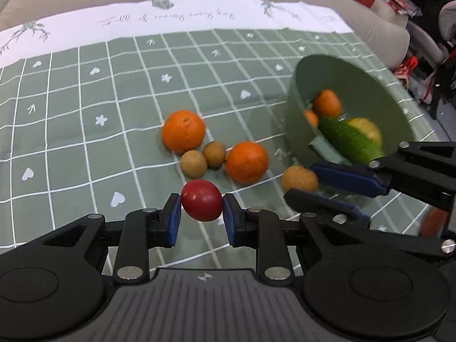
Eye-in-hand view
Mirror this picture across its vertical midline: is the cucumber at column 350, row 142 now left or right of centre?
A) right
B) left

B)

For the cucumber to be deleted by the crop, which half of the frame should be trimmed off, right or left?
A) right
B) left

A)

